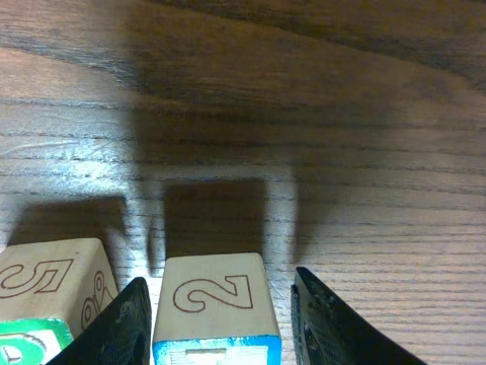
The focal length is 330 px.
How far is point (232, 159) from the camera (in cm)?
8.8
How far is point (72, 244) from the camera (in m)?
0.095
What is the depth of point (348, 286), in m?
0.107
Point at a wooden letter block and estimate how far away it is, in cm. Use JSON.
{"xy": [217, 329], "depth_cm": 7.6}
